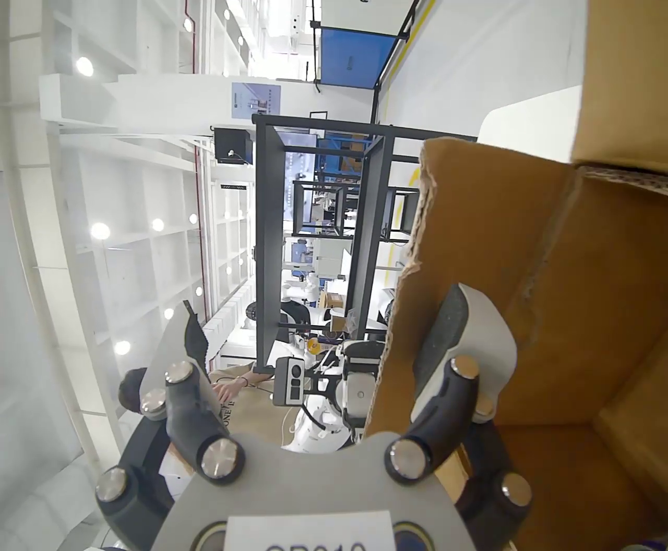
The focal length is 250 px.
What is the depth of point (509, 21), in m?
1.113
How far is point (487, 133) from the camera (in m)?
0.448
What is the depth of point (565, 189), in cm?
13.3
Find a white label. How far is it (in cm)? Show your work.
Location: (351, 530)
Edges: (226, 530), (392, 530)
Size in pixels = 392 - 226 = 166 px
Physical size ~ 3.6 cm
Distance = focal length * physical size / size in pixels = 250 * 3.6 / 166 = 5.4 cm
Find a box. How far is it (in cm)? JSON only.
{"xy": [567, 247], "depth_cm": 14.7}
